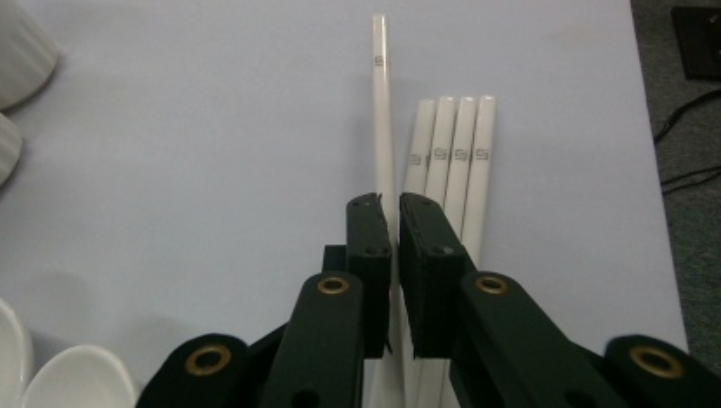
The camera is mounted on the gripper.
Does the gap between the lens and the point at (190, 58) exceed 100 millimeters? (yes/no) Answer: yes
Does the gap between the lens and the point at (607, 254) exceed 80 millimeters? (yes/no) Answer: yes
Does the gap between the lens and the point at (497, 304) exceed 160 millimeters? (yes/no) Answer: no
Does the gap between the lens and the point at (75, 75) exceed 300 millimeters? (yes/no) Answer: no
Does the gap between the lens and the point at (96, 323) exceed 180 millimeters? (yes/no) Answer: no
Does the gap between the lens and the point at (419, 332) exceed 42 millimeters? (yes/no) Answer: yes
